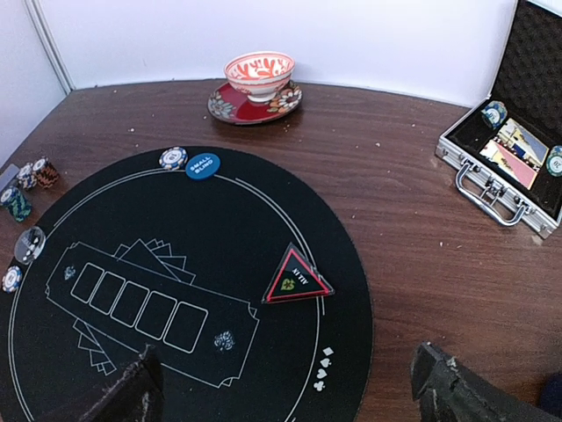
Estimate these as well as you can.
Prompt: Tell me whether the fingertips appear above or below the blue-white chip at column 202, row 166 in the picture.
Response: The fingertips appear below the blue-white chip at column 202, row 166 in the picture.

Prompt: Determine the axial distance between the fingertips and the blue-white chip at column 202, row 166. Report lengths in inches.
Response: Approximately 12.4 inches.

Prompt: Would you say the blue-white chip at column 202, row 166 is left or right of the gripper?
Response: Left, that's it.

